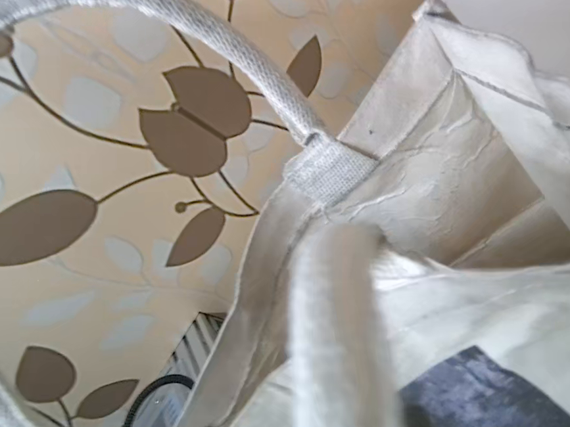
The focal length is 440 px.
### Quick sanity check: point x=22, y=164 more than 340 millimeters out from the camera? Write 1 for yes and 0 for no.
1

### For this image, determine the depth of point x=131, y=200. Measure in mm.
675

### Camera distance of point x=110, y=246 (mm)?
689

